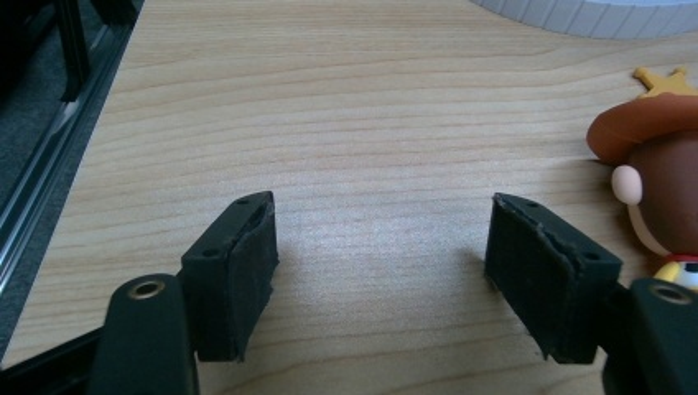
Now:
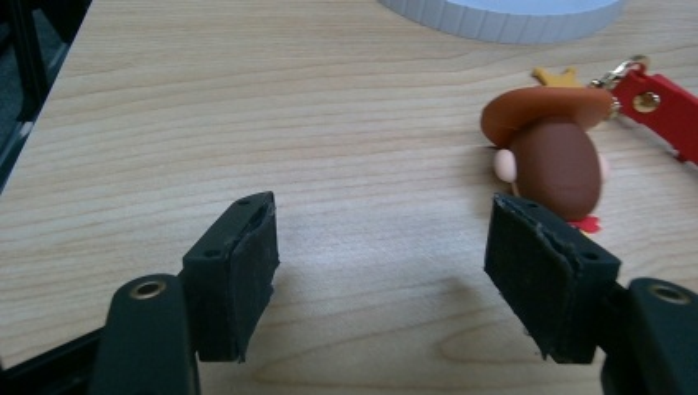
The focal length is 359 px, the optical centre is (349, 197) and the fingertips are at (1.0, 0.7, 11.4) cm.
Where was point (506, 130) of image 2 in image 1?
[624, 143]
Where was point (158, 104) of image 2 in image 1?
[222, 100]
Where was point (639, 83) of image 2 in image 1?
out of view
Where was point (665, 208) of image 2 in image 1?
out of view
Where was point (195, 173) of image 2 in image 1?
[263, 178]
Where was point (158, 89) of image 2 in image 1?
[221, 84]
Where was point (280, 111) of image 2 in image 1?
[352, 111]
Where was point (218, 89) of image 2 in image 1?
[284, 85]
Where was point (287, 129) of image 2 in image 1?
[360, 132]
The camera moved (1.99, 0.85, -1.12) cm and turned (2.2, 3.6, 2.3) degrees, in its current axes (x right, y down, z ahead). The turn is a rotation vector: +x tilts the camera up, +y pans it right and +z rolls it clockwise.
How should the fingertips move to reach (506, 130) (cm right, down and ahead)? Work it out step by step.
Match in image 1: (624, 143)
Lens distortion: small
Without the rotation = (624, 143) rotated by (-2.2, -3.6, -2.3) degrees = (587, 149)
Shift in x = 587 - 506 = 81 px
Pixels from centre = 587 - 349 = 238 px
Depth = (focal length * move right - pixels from centre * move ahead) / shift = (359 * 1.99 - 238 * (-1.12)) / 81 = (714.41 - (-266.56)) / 81 = 980.97 / 81 = 12.1 cm
Right of the camera = (x - centre x) * depth / focal length = (506 - 349) * 12.1 / 359 = 5.3 cm
Down from the camera = (y - centre y) * depth / focal length = (130 - 197) * 12.1 / 359 = -2.3 cm
From the fingertips = (right, down, depth) - fingertips = (5.3, -2.3, 12.1) - (1.0, 0.7, 11.4) = (4.3, -3.0, 0.7) cm
If I closed now, would that point be between the fingertips? no
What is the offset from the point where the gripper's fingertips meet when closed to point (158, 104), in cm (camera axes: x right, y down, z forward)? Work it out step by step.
Match in image 1: (222, 100)
Lens distortion: small
Without the rotation = (222, 100) rotated by (-2.2, -3.6, -2.3) degrees = (194, 118)
Shift in x = 194 - 158 = 36 px
Pixels from centre = 194 - 349 = -155 px
Depth = (focal length * move right - pixels from centre * move ahead) / shift = (359 * 1.99 - (-155) * (-1.12)) / 36 = (714.41 - 173.6) / 36 = 540.81 / 36 = 15.0 cm
Right of the camera = (x - centre x) * depth / focal length = (158 - 349) * 15.0 / 359 = -8.0 cm
Down from the camera = (y - centre y) * depth / focal length = (104 - 197) * 15.0 / 359 = -3.9 cm
From the fingertips = (right, down, depth) - fingertips = (-8.0, -3.9, 15.0) - (1.0, 0.7, 11.4) = (-9.0, -4.6, 3.6) cm
If I closed now, would that point be between the fingertips? no
